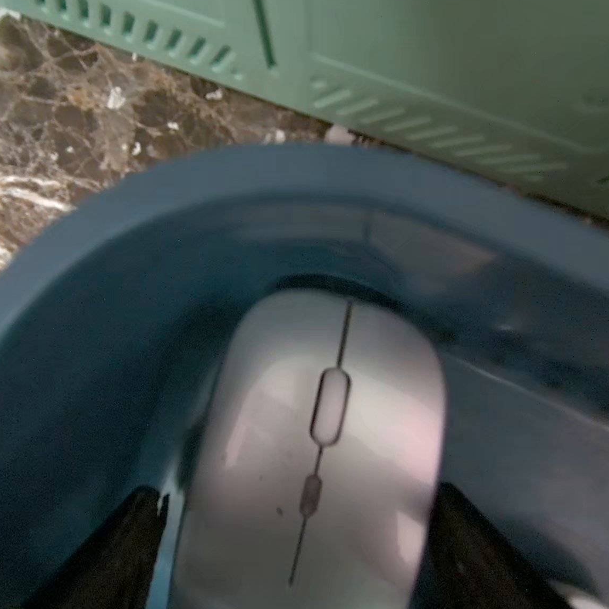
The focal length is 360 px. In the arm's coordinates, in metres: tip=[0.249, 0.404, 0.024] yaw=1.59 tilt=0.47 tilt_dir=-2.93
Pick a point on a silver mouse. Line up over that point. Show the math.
Silver mouse: pixel (313, 425)
Where the gripper would land: (291, 507)
Offset right in the image ≈ 0.006 m
Offset up in the image ≈ 0.025 m
Image right, in the arm's axes = (cos(yaw), sin(yaw)) = (cos(1.59), sin(1.59)) = (-0.019, 1.000)
Image up, in the arm's axes = (-sin(yaw), cos(yaw)) = (-1.000, -0.019)
Move = offset right × image right + offset up × image up = 0.006 × (-0.019, 1.000) + 0.025 × (-1.000, -0.019) = (-0.025, 0.006) m
New position = tip + move = (0.249, 0.404) + (-0.025, 0.006) = (0.224, 0.410) m
Length of the move = √((-0.025)² + 0.006²) = 0.026 m
Lined up before moving (within 0.02 m)? 0.026 ≥ 0.02, so no
